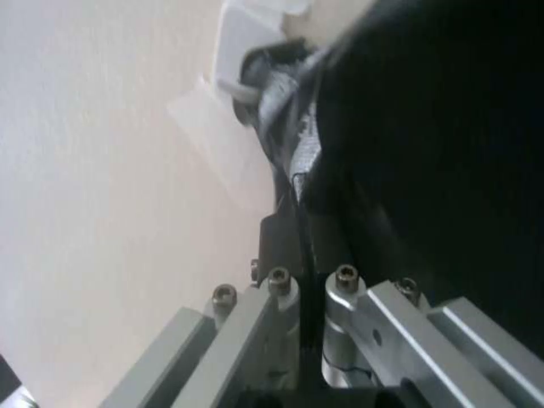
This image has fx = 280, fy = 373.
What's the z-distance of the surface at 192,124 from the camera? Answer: 0.238m
